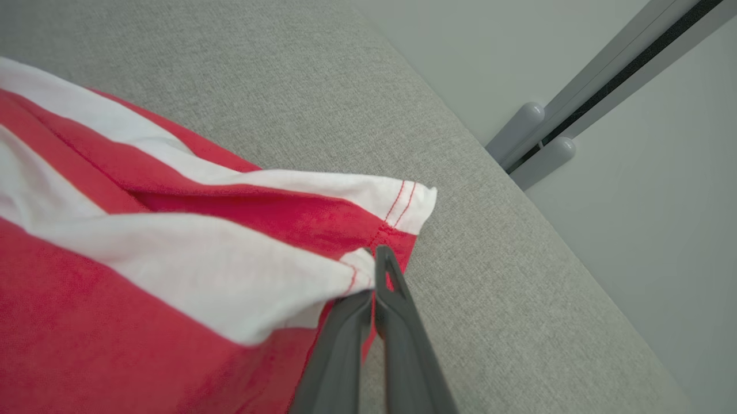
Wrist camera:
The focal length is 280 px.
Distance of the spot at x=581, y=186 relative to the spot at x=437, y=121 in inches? 14.5 inches
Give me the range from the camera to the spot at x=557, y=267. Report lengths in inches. 6.8 inches
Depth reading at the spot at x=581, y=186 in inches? 17.4 inches
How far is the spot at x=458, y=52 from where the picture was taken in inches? 19.3 inches
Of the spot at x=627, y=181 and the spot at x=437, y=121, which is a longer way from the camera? the spot at x=627, y=181
